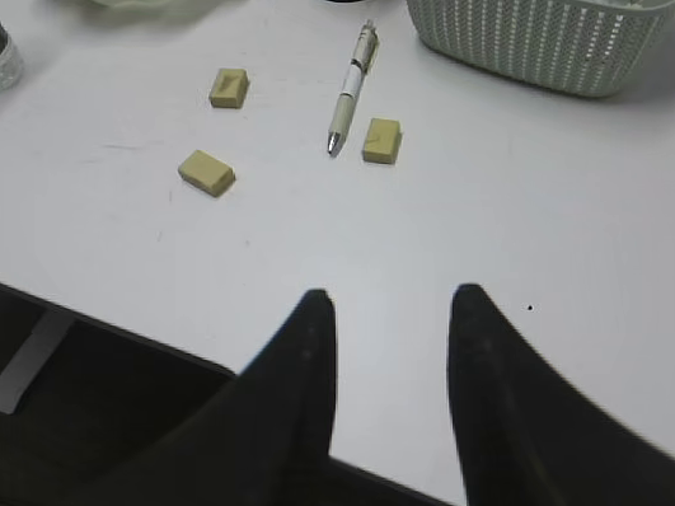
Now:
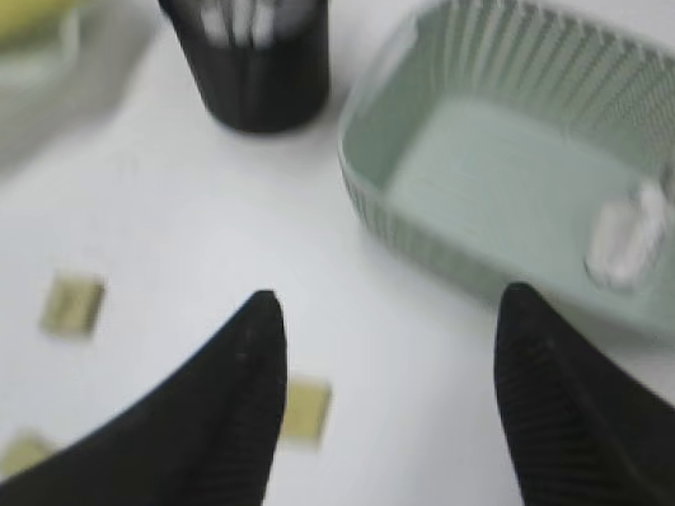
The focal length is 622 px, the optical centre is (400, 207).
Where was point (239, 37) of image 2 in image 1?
out of view
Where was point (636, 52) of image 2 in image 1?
out of view
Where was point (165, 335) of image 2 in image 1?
[288, 98]
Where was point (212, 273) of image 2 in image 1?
[318, 69]
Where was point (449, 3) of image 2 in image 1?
out of view
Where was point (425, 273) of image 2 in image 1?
[463, 65]
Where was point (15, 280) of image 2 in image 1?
[193, 75]
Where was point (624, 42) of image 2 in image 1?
out of view
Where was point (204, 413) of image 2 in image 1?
on the gripper
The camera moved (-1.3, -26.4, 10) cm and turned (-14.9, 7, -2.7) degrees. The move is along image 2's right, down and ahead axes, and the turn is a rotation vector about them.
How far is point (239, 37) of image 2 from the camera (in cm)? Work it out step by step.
Same point in image 1: out of view, so can't triangulate
Estimated depth ≈ 28.5 cm
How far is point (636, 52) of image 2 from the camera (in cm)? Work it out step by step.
Same point in image 1: out of view, so can't triangulate
Estimated depth ≈ 31.9 cm
